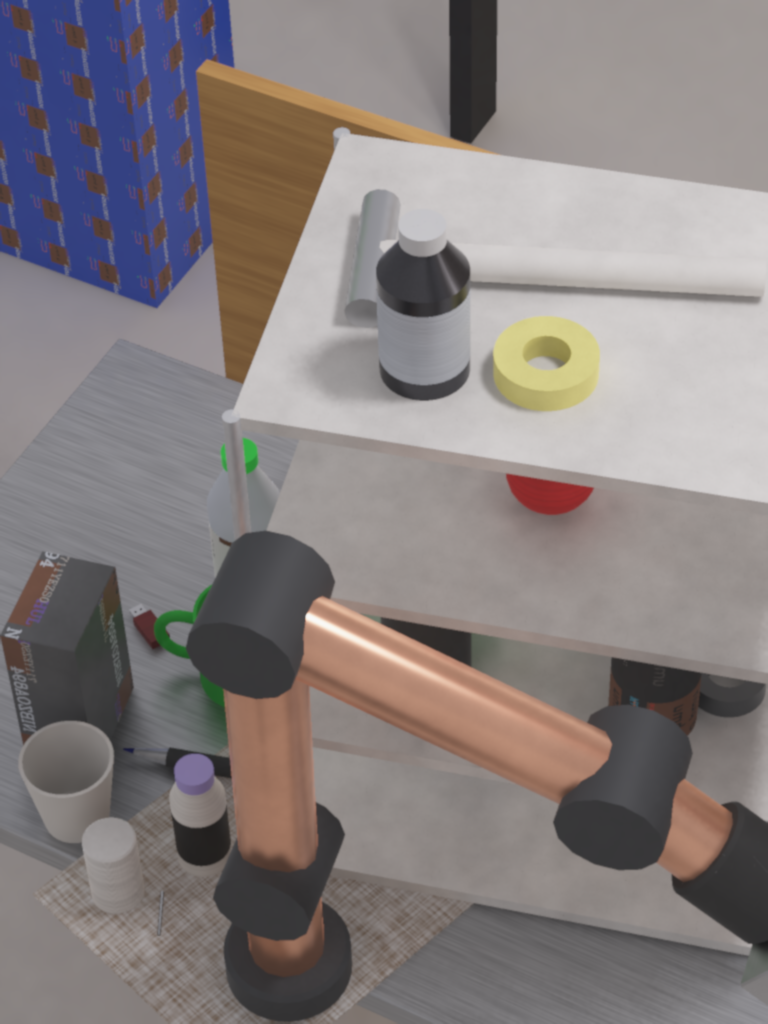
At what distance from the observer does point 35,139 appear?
3.513 meters

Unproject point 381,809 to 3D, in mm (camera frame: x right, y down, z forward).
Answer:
(-2, 239, 2103)

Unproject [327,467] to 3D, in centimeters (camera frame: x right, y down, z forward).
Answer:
(-4.1, -3.2, 189.7)

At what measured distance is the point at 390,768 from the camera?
2.130 metres

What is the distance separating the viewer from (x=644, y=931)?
6.654 ft

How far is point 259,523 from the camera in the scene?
214.6cm

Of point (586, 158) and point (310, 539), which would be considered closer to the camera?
point (310, 539)

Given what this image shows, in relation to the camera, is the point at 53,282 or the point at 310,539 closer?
the point at 310,539

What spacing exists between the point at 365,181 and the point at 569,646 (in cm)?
36.0

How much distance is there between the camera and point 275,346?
1.743 metres

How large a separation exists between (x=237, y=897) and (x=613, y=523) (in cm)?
38.2

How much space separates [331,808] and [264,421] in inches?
19.92

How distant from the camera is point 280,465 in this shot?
2.377 meters

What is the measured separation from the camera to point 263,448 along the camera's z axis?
239.1cm

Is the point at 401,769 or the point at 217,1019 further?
the point at 401,769

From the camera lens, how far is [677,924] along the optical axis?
2025 millimetres

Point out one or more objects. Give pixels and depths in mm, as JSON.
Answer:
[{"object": "plug", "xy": [145, 624], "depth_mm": 2243}, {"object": "hammer", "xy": [546, 265], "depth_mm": 1757}]

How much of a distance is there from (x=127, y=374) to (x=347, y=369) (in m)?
0.764
